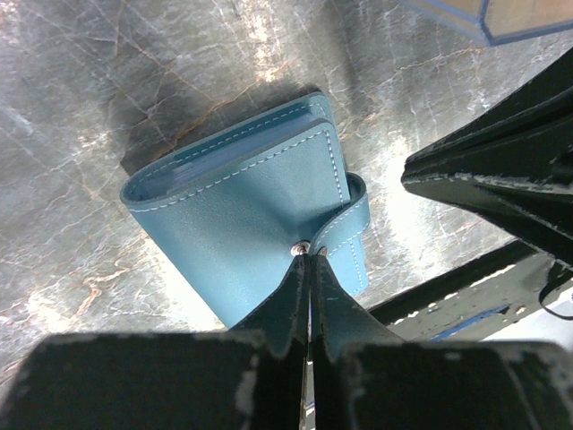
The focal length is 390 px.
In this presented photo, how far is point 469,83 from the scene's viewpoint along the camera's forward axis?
0.534 feet

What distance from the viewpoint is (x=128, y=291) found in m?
0.171

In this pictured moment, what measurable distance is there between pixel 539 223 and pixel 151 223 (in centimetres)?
12.5

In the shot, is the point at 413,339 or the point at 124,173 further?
the point at 413,339

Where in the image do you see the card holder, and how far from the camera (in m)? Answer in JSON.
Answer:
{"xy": [243, 215], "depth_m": 0.134}

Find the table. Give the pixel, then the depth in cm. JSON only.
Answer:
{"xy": [38, 134], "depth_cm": 11.9}

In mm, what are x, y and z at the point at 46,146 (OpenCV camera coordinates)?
(-72, -21, 122)

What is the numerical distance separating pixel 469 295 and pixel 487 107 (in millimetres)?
176

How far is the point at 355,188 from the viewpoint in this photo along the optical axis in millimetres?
155

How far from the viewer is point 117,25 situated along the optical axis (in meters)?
0.108

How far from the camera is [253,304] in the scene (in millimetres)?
161

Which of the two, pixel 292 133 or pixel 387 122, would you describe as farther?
pixel 387 122

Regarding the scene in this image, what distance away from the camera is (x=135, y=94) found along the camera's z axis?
12.1cm

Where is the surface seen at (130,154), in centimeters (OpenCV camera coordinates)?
(-5.1, -2.0, 13.2)

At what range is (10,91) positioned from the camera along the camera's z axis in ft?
0.360

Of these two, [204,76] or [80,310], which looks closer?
[204,76]

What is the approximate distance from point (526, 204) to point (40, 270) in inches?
6.63

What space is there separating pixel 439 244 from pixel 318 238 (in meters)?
0.122

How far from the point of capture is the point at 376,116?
0.157m
